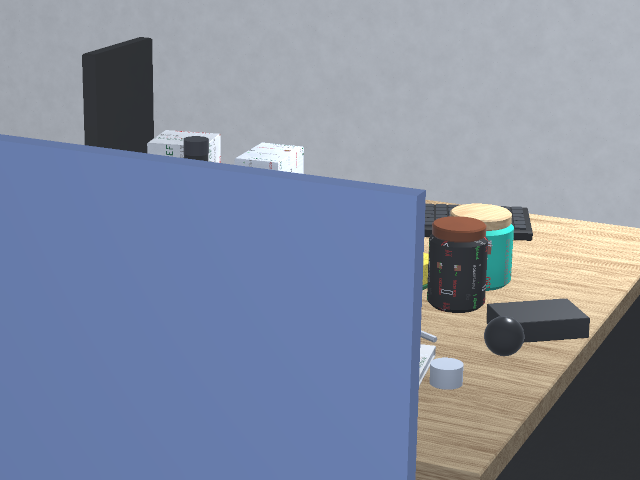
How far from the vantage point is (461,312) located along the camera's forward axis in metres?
1.941

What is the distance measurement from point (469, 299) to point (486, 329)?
0.462 ft

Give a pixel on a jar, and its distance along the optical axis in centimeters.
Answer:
(457,264), 191.6 centimeters

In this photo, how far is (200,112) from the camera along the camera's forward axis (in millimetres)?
5840

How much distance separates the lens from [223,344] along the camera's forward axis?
1309 mm

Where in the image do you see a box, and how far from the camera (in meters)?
(544,319), 1.848 meters

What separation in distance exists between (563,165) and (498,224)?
10.912 feet

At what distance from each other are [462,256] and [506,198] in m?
3.508

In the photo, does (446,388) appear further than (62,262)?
Yes

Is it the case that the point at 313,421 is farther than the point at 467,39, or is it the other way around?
the point at 467,39

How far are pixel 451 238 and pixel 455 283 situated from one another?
5.8cm

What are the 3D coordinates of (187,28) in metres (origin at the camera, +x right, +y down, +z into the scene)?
(-0.494, -0.788, 5.768)

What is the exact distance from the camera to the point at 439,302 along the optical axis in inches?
76.37

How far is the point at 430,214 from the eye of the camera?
229.8 centimetres

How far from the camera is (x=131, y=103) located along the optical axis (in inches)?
157.11

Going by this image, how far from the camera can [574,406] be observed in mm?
3891

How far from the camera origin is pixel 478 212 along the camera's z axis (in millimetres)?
2026

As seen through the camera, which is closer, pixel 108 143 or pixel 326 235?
pixel 326 235

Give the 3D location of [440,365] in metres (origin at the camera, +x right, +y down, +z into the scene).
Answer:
(0.133, 0.139, 1.711)
